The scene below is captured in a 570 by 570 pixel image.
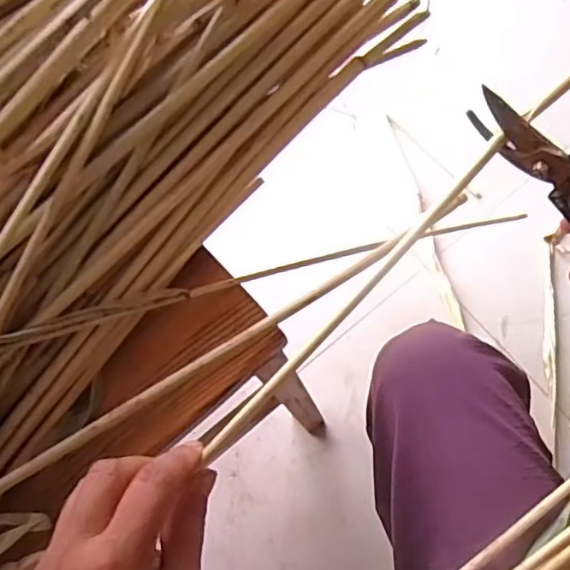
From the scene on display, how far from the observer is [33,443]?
1.353 ft

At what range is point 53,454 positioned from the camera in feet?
1.263

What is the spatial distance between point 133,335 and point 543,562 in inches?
13.17

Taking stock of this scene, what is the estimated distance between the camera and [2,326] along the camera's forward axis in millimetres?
386

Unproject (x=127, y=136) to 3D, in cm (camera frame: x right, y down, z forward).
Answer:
(-9.9, -9.3, 41.6)

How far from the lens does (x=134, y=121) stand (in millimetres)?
417

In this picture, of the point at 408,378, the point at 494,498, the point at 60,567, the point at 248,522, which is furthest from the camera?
the point at 248,522

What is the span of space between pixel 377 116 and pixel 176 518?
2.680 ft

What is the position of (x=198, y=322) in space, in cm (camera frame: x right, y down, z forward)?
(-6.5, 3.1, 45.9)

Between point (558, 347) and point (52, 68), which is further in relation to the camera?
point (558, 347)

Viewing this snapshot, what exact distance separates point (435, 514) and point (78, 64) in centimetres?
39.7

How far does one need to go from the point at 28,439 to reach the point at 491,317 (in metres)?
0.654

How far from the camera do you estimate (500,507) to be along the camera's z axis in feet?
1.270

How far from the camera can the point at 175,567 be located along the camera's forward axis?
0.279 m

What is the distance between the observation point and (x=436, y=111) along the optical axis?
984 millimetres

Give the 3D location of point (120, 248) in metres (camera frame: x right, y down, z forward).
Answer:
(-0.112, -0.022, 0.430)

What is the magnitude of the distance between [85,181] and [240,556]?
22.74 inches

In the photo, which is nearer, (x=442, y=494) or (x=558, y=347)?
(x=442, y=494)

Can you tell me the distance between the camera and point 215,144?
0.446m

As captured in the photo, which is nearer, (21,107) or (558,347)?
(21,107)

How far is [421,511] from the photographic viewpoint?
41.5 centimetres

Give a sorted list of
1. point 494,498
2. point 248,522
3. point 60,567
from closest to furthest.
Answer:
point 60,567 → point 494,498 → point 248,522

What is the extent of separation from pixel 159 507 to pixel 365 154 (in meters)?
0.798
